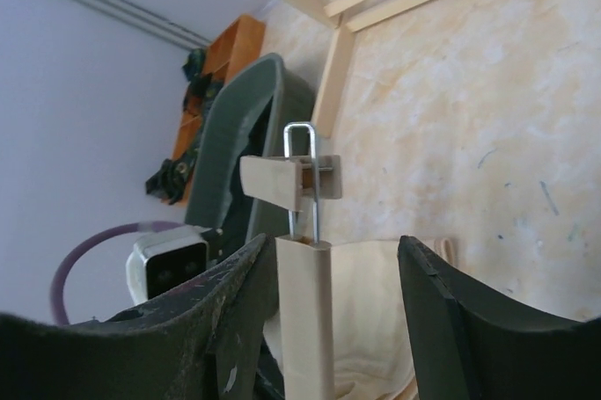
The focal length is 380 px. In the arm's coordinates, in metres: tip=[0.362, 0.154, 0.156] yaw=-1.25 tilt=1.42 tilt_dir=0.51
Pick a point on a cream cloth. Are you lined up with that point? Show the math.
Cream cloth: pixel (375, 375)
Going straight down, the gripper lands at: (519, 291)
Offset right in the image: about -0.128 m
Offset up in the image: about -0.045 m
Image right, in the arm's axes = (cos(yaw), sin(yaw)) = (cos(-1.25), sin(-1.25)) = (0.315, -0.949)
Image up, in the arm's axes = (-sin(yaw), cos(yaw)) = (0.949, 0.315)
Move = offset right * image right + offset up * image up = -0.128 * (0.315, -0.949) + (-0.045) * (0.949, 0.315) = (-0.083, 0.107) m
Target = tip + move = (0.362, 0.154) + (-0.083, 0.107) = (0.279, 0.261) m
Length of the move = sqrt((-0.083)^2 + 0.107^2) = 0.135 m
Lined up (within 0.02 m)? 0.135 >= 0.02, so no
